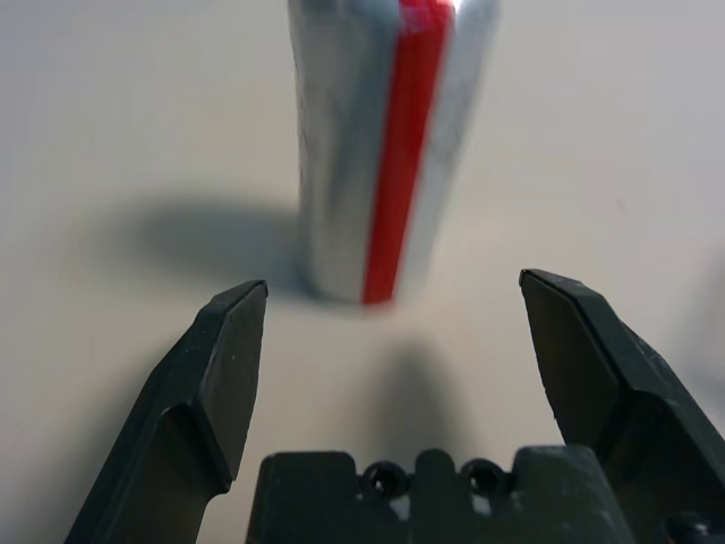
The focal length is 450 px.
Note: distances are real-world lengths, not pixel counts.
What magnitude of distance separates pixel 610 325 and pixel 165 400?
8.5 centimetres

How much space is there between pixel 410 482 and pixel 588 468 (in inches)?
0.97

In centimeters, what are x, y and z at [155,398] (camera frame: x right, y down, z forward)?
(-3.6, 2.1, 7.6)

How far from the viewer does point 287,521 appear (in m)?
0.056

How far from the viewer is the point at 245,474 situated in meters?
0.122

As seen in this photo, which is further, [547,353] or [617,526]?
[547,353]

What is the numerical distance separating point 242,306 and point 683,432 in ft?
0.287

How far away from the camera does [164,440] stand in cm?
7.2

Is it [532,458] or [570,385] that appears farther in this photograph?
[570,385]

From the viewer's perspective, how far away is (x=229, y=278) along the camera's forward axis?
0.162m

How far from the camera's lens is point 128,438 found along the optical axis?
0.227 feet

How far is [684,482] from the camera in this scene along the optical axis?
0.068 m

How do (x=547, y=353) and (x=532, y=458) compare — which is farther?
(x=547, y=353)

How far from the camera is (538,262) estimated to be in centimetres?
18.2

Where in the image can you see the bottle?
[386,147]

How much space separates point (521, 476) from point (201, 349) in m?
0.060

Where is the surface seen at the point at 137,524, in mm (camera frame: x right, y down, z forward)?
(-33, 36, 63)

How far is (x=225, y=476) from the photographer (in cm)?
8.5
